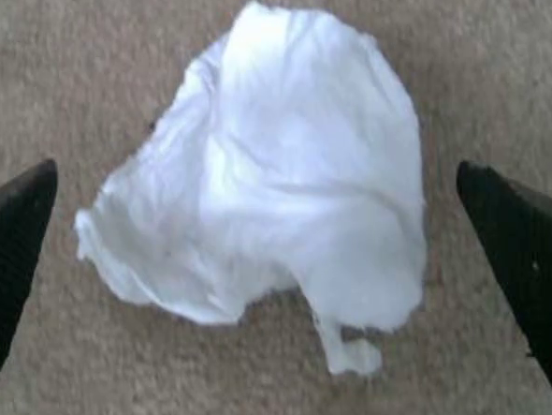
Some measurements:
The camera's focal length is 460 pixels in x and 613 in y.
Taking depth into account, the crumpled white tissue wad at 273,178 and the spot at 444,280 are 7 centimetres apart.
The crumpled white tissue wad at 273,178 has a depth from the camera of 13 centimetres.
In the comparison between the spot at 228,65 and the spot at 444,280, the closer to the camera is the spot at 228,65.
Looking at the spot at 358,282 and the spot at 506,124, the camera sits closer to the spot at 358,282.
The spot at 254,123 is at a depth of 13 centimetres.
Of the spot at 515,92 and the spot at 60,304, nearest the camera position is the spot at 60,304.
